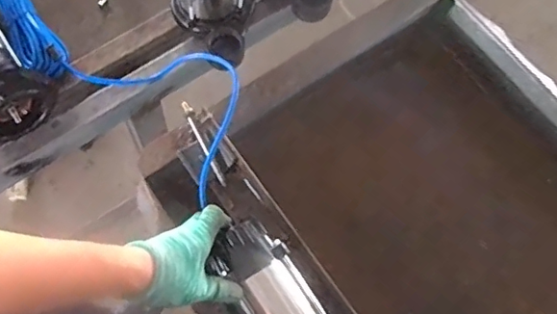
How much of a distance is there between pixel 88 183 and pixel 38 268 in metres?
1.09

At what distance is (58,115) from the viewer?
2.446ft

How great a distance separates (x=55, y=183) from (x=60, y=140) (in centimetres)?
80.3

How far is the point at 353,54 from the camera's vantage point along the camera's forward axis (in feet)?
2.78

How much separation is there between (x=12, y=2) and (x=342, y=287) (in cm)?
71.6

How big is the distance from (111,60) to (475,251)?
63.9 centimetres

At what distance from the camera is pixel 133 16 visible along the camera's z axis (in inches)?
32.42

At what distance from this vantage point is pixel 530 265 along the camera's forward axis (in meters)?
0.89

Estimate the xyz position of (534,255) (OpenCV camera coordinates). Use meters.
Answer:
(0.362, 0.144, 0.891)

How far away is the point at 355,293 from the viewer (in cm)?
96.1

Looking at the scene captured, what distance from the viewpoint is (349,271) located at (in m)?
0.96

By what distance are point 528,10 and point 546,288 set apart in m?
1.39

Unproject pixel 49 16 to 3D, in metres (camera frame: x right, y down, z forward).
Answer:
(-0.361, -0.222, 0.783)

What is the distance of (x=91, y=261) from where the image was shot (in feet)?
1.52

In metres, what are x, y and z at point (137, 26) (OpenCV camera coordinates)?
(-0.221, -0.202, 0.796)

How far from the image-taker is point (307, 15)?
2.696 ft

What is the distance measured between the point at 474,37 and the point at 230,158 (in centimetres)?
42.9

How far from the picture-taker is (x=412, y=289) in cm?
94.3
